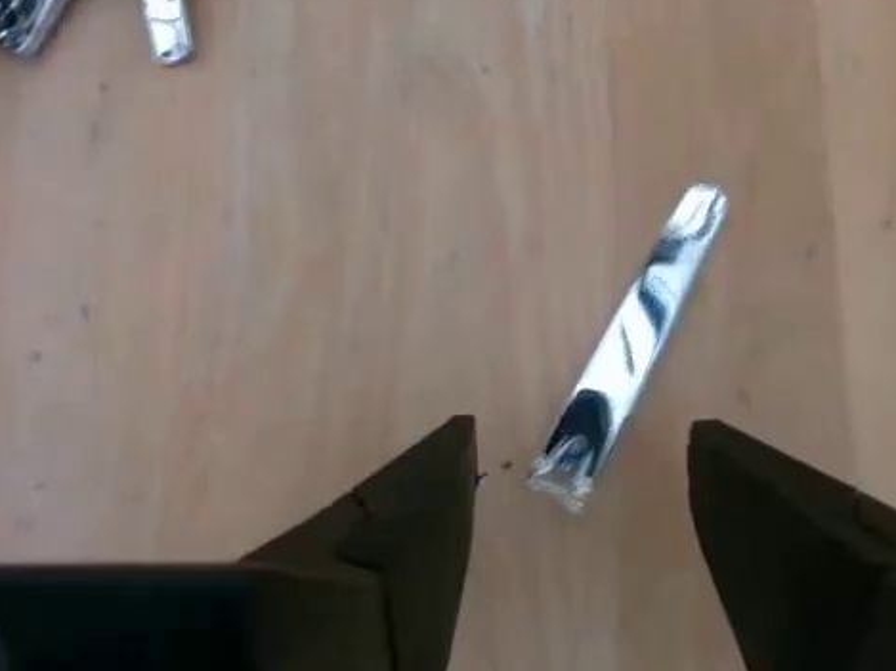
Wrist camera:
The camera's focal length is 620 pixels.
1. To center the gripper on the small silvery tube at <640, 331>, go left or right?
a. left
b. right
b.
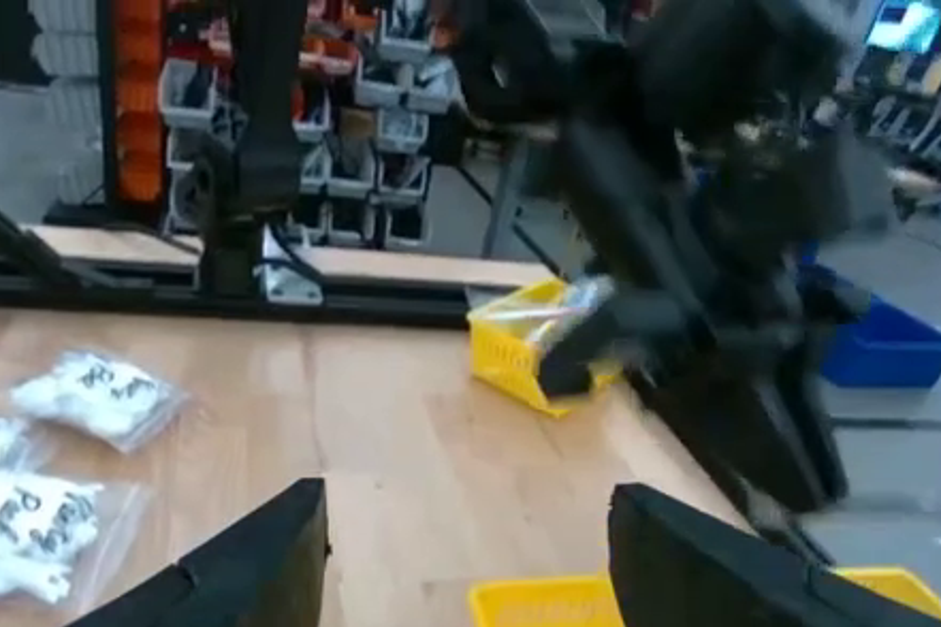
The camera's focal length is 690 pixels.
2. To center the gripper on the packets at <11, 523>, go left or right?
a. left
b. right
a.
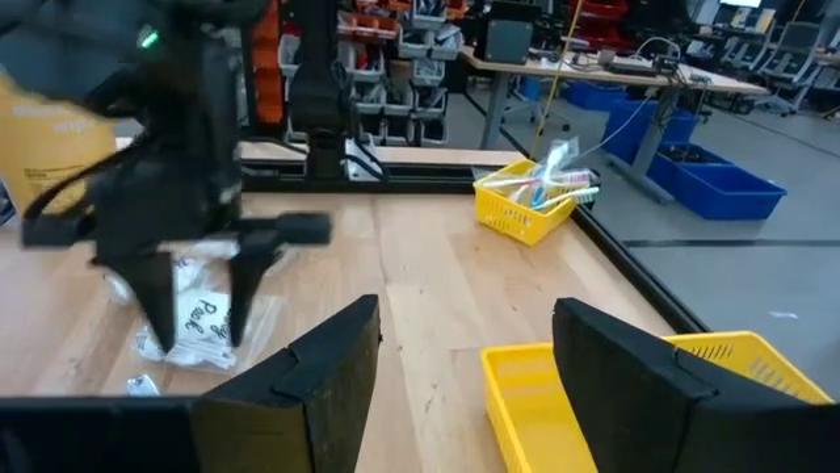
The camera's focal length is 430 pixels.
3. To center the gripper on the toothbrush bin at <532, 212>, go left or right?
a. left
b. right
b.
